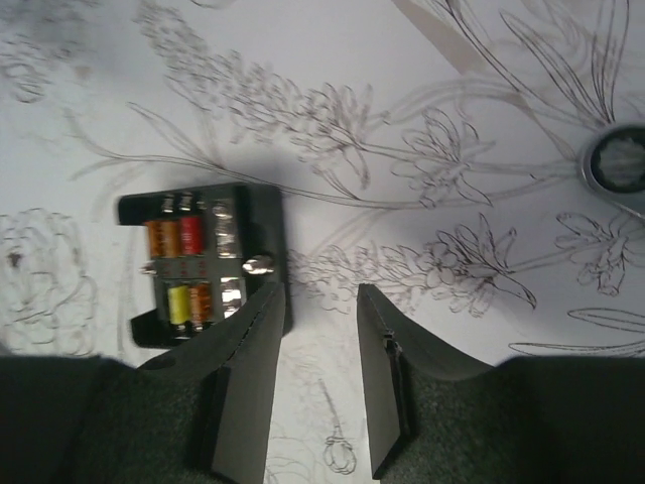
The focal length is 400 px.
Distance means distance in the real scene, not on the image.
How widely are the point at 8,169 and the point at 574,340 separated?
1.258 ft

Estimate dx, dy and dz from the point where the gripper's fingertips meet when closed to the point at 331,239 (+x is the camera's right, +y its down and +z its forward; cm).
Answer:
(0.8, -2.0, 6.2)

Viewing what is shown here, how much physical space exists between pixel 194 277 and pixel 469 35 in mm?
179

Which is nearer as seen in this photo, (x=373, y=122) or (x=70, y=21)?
(x=373, y=122)

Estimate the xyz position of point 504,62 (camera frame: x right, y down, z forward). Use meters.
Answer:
(0.079, -0.081, 0.174)

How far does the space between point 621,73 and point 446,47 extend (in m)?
0.07

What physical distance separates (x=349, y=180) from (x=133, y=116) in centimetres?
14.9

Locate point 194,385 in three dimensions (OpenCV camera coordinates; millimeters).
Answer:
(-16, 17, 47)

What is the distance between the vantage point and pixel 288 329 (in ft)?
0.74

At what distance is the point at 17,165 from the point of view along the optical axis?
0.955ft

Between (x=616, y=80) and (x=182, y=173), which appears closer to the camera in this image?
(x=616, y=80)

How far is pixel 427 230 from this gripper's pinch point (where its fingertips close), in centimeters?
7.5

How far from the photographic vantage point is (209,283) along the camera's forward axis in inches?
8.18

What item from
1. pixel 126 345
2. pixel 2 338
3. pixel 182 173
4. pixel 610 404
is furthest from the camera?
pixel 2 338

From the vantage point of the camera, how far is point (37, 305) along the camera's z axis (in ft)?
0.98

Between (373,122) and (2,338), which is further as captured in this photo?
(2,338)

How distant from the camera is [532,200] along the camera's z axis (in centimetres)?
17.6

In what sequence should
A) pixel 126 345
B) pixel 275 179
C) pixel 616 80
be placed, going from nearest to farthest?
pixel 616 80 < pixel 275 179 < pixel 126 345

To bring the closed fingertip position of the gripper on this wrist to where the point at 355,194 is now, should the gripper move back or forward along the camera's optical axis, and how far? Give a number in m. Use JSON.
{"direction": "forward", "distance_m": 0.055}

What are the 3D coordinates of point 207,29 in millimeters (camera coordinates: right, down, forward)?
(-68, -122, 224)

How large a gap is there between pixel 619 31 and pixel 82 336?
1.169 ft

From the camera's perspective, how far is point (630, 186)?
15.6cm

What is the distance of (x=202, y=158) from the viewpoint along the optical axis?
23.4 cm

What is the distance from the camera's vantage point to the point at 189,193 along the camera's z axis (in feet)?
0.68

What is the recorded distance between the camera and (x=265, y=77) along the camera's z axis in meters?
0.21

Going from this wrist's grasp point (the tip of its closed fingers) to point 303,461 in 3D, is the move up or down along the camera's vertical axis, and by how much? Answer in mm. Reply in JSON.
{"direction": "down", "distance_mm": 109}

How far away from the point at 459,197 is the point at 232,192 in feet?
0.36
